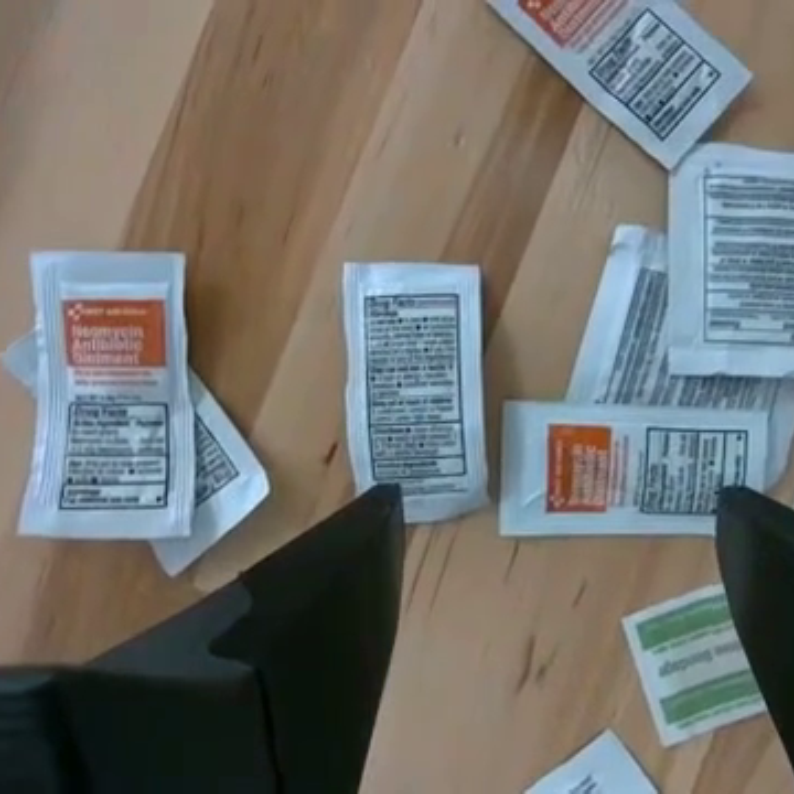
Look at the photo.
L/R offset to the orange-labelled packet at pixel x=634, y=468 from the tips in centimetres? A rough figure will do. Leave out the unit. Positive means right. +2
